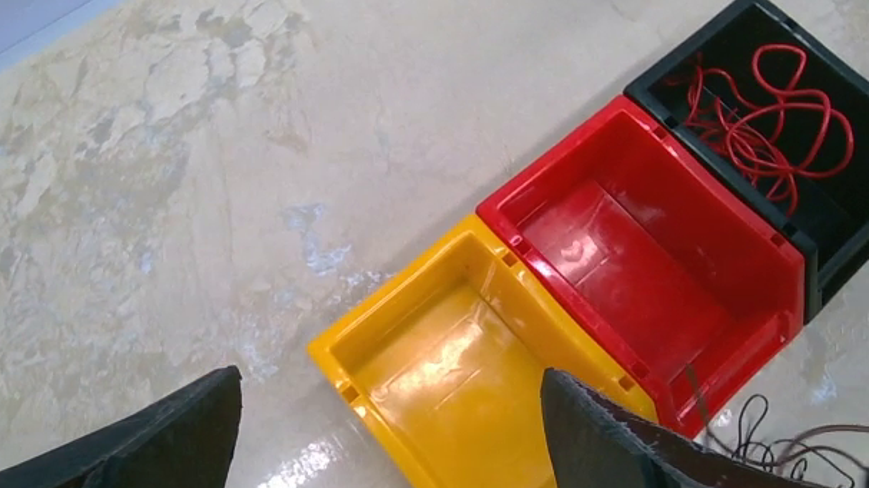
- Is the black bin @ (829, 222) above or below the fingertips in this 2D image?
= above
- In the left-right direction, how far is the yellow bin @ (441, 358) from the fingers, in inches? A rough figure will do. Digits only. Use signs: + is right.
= 1
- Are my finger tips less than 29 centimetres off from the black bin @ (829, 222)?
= no
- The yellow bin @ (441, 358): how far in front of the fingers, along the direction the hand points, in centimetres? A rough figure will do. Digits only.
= 13
